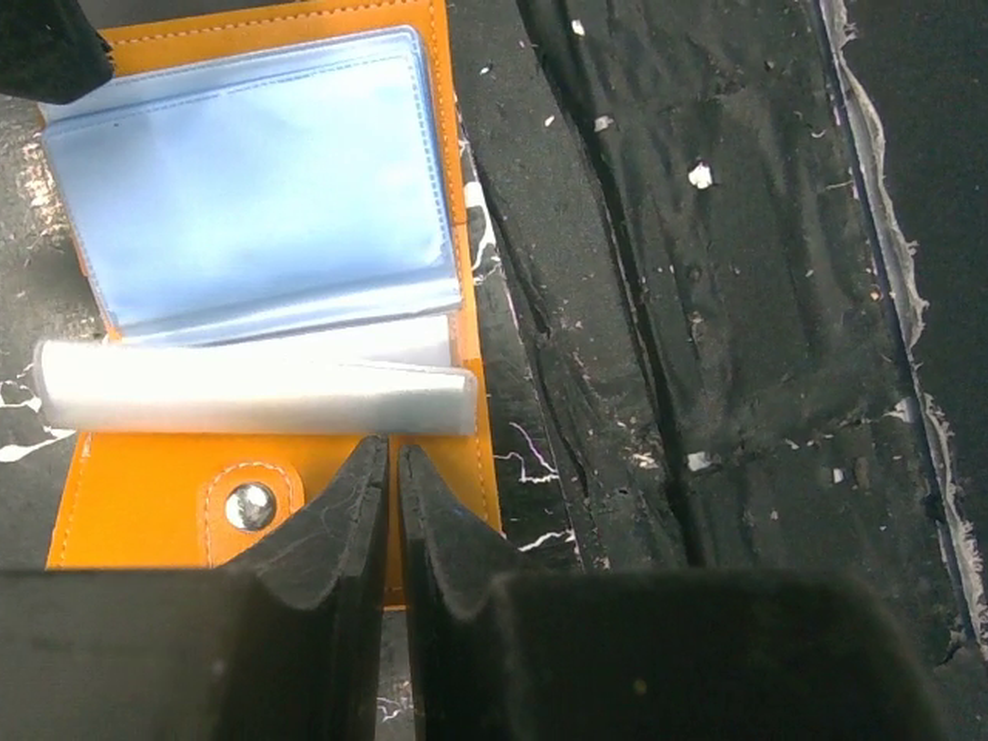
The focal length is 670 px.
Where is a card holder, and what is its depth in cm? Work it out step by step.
Pixel: (246, 165)
Endpoints: (75, 225), (441, 166)
Size in pixels = √((441 − 75)² + (225 − 166)²) = 371 px
Real size ≈ 9.4 cm
Distance from the camera = focal length × real size ÷ size in pixels = 670 × 9.4 ÷ 371 = 17.0 cm
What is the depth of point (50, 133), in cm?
16.2
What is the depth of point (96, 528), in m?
0.147
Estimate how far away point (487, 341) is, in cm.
18.4
